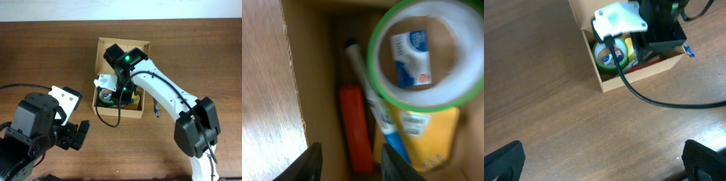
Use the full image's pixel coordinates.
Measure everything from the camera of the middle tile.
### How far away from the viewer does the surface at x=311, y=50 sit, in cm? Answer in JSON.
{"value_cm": 11.0}

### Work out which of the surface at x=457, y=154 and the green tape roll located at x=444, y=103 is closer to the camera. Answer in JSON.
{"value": "green tape roll located at x=444, y=103"}

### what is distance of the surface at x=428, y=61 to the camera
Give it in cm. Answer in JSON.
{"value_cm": 16.0}

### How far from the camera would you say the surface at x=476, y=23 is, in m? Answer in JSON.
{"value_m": 0.119}

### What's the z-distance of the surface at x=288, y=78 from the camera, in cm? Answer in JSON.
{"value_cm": 19.8}

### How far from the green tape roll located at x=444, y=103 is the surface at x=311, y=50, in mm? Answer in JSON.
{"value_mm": 108}

